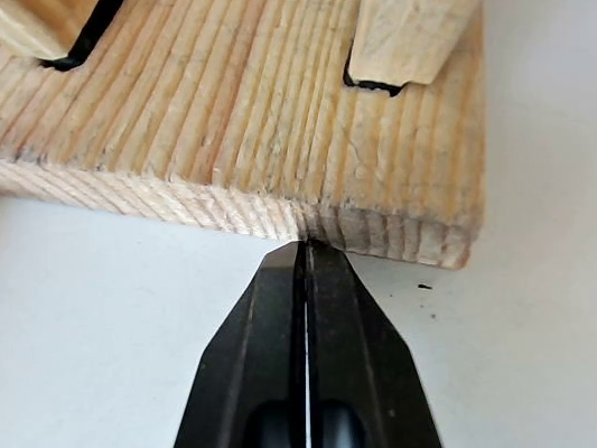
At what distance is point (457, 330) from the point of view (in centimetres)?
9.2

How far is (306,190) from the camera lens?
3.11 inches

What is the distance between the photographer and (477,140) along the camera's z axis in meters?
0.080

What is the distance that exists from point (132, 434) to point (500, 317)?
10.3 cm

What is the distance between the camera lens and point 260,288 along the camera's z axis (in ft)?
0.229

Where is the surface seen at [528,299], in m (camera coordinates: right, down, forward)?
(0.063, 0.021, 0.094)

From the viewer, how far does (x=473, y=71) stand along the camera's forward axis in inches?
3.43

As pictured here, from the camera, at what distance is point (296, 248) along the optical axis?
75mm

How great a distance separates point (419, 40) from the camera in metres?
0.074

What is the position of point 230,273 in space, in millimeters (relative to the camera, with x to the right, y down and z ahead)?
(-20, 15, 101)

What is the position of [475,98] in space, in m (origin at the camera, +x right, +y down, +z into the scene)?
(0.043, -0.031, 0.084)

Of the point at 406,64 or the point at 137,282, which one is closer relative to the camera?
the point at 406,64

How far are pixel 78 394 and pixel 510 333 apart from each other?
0.393 ft

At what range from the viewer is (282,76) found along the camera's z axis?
9.2cm

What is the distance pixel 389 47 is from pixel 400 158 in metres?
0.025

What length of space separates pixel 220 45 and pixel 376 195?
0.065 meters

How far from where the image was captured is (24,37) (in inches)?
3.63

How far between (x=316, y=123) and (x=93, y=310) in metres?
0.085

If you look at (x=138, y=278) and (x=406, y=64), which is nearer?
(x=406, y=64)

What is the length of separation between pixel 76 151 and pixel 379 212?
78 millimetres
